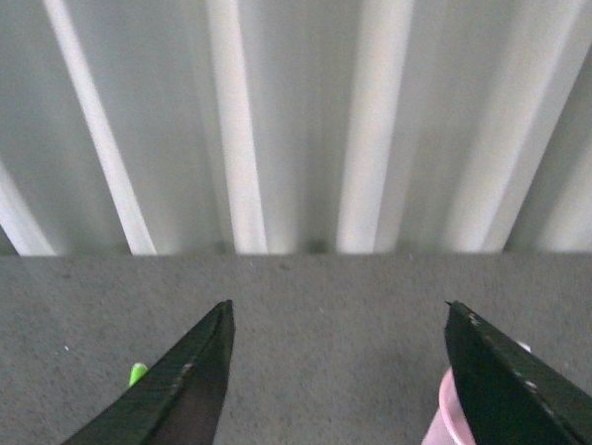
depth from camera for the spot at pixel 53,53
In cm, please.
42.8 centimetres
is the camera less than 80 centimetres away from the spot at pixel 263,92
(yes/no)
yes
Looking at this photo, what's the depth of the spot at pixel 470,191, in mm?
517 millimetres
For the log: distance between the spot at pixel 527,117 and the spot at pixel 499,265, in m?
0.205 metres
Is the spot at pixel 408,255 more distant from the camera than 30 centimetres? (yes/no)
yes
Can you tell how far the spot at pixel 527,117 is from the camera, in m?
0.427 metres
